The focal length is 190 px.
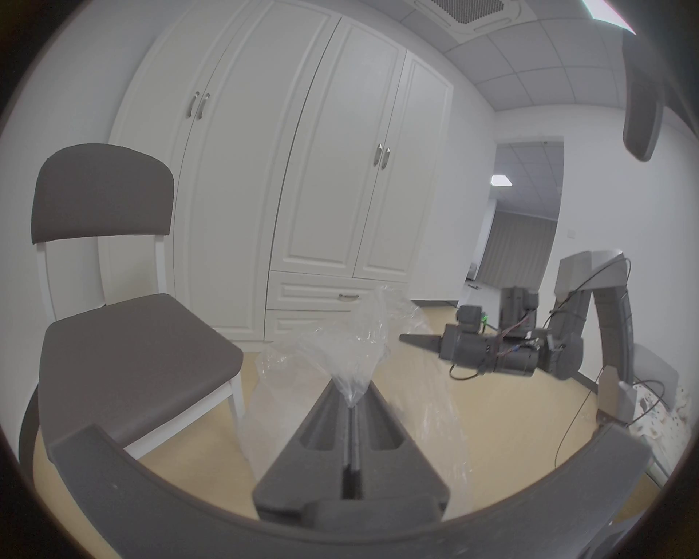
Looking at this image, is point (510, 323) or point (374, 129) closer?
point (510, 323)

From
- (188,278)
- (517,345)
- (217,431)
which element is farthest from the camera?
(188,278)

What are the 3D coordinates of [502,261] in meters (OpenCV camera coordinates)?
(5.121, -0.635, 5.180)

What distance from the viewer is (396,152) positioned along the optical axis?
795 mm

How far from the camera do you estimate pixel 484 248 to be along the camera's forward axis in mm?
5215

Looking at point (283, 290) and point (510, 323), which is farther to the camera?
point (283, 290)

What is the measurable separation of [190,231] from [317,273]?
55.5 centimetres

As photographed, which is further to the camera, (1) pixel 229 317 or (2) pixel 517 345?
(1) pixel 229 317

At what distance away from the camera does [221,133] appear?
0.49 meters

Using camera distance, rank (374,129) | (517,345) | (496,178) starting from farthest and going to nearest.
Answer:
1. (496,178)
2. (374,129)
3. (517,345)

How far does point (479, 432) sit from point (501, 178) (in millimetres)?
5250

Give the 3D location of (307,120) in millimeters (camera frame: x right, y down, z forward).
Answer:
(-161, -632, 598)

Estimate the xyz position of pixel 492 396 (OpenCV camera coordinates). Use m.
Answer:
(0.839, 0.680, 0.818)

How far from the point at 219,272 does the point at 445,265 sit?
2155 mm

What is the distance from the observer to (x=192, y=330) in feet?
1.01

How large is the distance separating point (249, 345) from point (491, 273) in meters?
6.93

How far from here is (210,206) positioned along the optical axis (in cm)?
57.6

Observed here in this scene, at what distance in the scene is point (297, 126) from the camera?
23.36 inches

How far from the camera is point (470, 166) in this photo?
1702 millimetres

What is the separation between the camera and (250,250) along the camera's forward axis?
0.69 m

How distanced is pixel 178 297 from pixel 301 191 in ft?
2.21

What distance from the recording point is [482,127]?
1.60 meters

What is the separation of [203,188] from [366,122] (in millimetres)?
728
